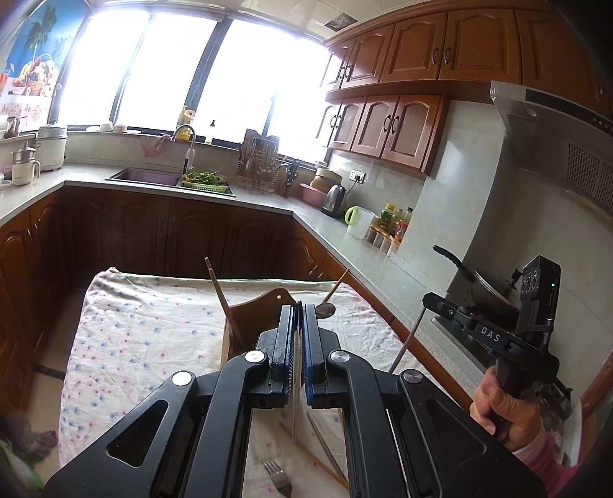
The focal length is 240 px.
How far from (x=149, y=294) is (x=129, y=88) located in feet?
6.20

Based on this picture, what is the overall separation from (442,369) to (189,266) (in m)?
1.38

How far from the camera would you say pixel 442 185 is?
34.37 inches

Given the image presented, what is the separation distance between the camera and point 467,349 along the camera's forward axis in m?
0.52

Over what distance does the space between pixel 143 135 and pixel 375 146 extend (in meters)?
1.58

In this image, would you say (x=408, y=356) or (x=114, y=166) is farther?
(x=114, y=166)

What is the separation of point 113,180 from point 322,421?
1.45 m

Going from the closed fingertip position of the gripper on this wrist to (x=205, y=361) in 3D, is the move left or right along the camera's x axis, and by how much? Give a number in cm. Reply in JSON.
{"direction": "left", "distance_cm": 16.3}

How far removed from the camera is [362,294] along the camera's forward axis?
0.83 metres

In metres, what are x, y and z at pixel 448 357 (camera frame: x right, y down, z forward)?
(0.413, 0.285, 0.488)

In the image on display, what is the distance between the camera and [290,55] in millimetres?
1559

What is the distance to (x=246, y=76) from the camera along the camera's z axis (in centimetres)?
155.0

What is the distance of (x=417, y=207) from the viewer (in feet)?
3.29

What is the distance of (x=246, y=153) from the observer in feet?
5.04

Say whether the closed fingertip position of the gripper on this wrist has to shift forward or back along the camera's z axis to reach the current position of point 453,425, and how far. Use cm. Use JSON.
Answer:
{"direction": "back", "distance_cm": 9.0}

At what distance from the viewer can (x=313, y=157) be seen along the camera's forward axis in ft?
6.84

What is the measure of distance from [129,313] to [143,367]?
5.63 inches

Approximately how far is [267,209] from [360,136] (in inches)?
29.33

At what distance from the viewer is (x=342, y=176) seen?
1.95 meters

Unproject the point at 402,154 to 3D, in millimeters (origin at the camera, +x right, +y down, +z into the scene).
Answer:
(540, -486, 1024)

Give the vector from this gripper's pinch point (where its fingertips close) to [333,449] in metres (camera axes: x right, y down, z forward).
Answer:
(0.064, 0.287, 0.148)

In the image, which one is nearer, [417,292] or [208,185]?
[417,292]

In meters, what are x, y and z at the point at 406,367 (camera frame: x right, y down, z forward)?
(0.286, 0.296, 0.505)

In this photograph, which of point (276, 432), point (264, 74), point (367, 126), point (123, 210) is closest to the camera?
point (276, 432)

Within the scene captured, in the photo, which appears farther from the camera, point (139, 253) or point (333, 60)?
point (333, 60)

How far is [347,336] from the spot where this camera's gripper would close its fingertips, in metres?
0.50

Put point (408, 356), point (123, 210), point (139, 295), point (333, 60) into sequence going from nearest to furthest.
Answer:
point (139, 295), point (408, 356), point (123, 210), point (333, 60)
